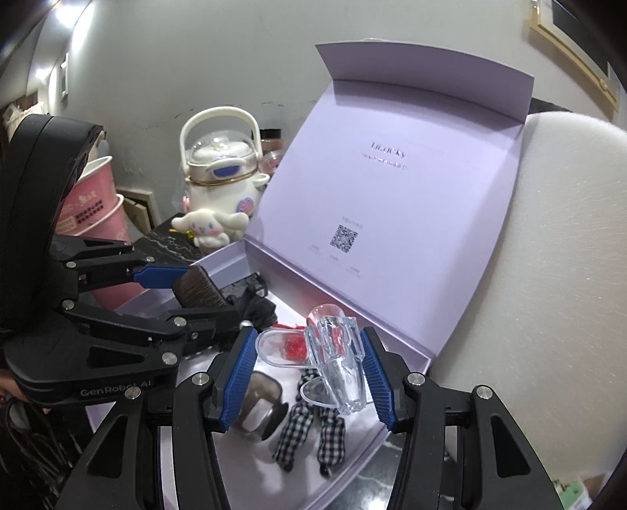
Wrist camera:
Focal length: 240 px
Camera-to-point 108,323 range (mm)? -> 78 millimeters
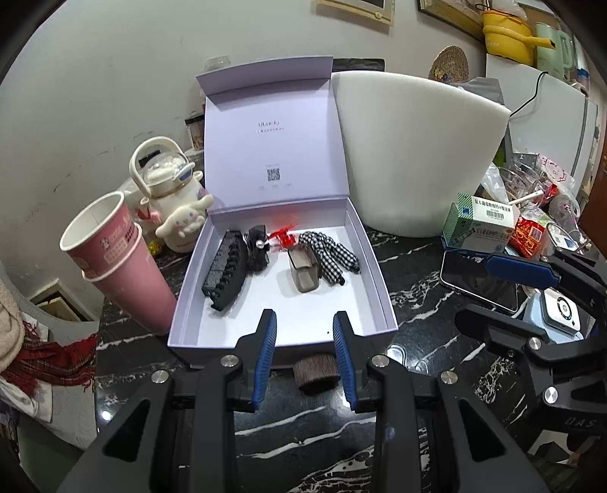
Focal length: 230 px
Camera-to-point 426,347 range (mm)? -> 226 millimeters
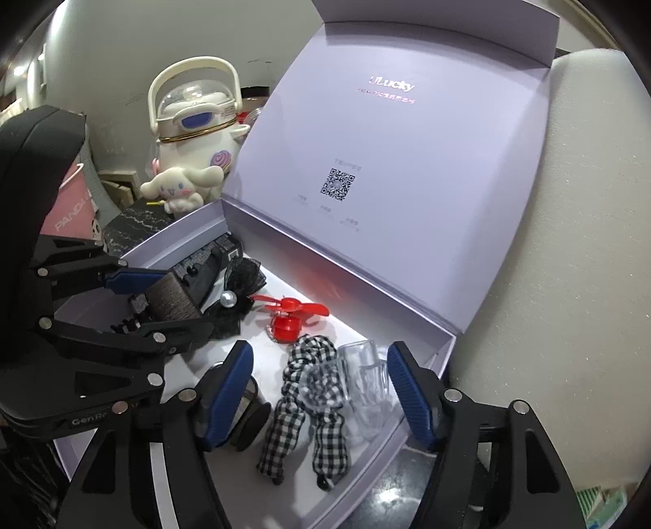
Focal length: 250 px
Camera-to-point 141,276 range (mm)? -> 135 millimeters
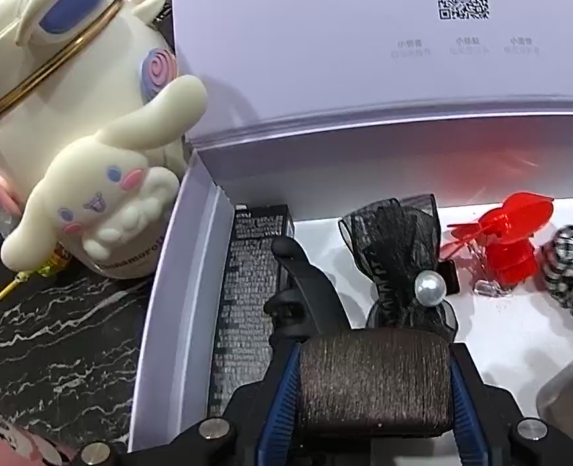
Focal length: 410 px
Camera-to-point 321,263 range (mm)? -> 177 millimeters
